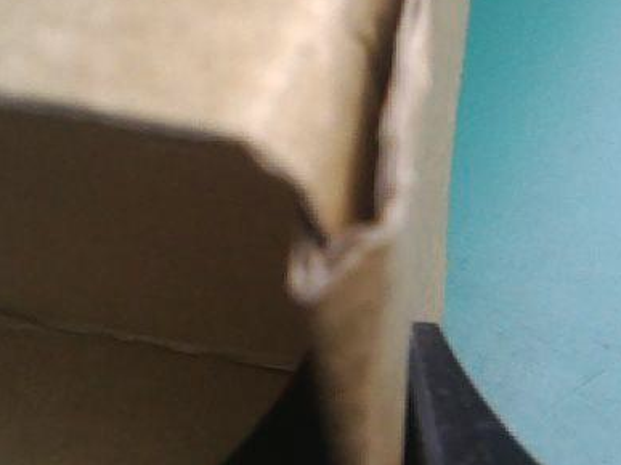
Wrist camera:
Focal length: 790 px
**In this picture, how far from the camera is the point at 530,206?
[1] 0.060m
[2] 0.285m
[3] 0.131m
[4] 0.620m**
[2]

**Can you tell how far the point at 515,303 is from the camera?
[1] 0.268m
[2] 0.087m
[3] 0.049m
[4] 0.152m**
[1]

**From where this photo was taken, how far away is the point at 615,364?
[1] 0.255m
[2] 1.211m
[3] 0.556m
[4] 0.117m**
[1]

**Estimate depth: the point at 470,372.
[1] 0.258m
[2] 0.048m
[3] 0.084m
[4] 0.147m**
[1]

**How far is the point at 426,359 from me, looking through this camera?
[1] 0.105m
[2] 0.205m**
[1]

